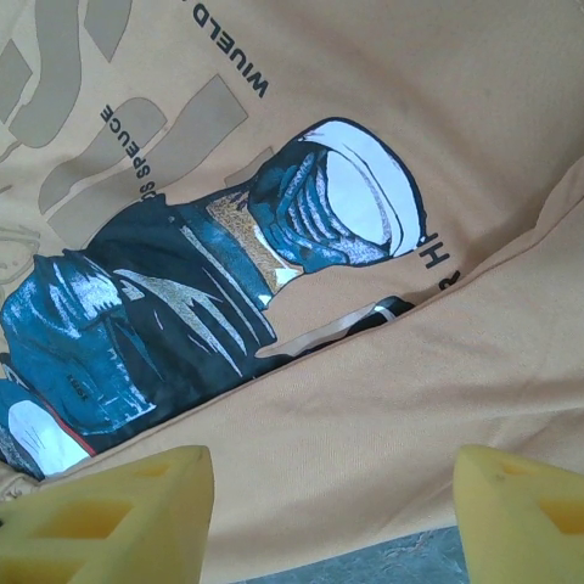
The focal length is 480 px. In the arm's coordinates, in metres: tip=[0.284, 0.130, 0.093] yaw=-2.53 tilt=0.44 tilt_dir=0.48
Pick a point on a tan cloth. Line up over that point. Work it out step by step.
Tan cloth: at (565, 355)
Where the gripper would land: (430, 311)
Offset right in the image ≈ 0.043 m
Offset up in the image ≈ -0.008 m
Image right, in the arm's axes = (cos(yaw), sin(yaw)) = (cos(-2.53), sin(-2.53)) = (-0.819, -0.574)
Image up, in the arm's axes = (-sin(yaw), cos(yaw)) = (0.574, -0.819)
Move = offset right * image right + offset up * image up = 0.043 * (-0.819, -0.574) + (-0.008) * (0.574, -0.819) = (-0.040, -0.018) m
Goal = tip + move = (0.284, 0.130) + (-0.040, -0.018) = (0.244, 0.112) m
Length of the move = sqrt((-0.040)^2 + (-0.018)^2) = 0.044 m
Lined up before moving (within 0.02 m)? 0.044 >= 0.02, so no
